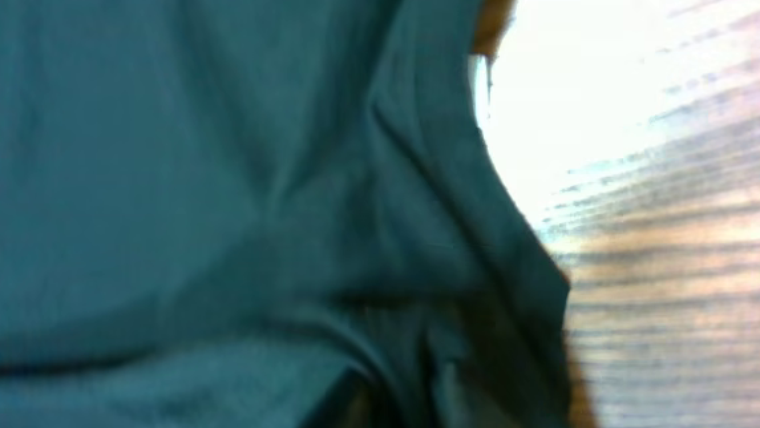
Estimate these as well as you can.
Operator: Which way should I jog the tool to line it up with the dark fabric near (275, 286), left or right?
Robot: left
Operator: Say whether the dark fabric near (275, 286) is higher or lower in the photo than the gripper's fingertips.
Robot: higher
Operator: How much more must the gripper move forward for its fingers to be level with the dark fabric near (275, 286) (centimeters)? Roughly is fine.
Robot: 9 cm
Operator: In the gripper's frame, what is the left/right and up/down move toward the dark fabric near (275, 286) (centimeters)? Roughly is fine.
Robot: left by 6 cm, then down by 3 cm
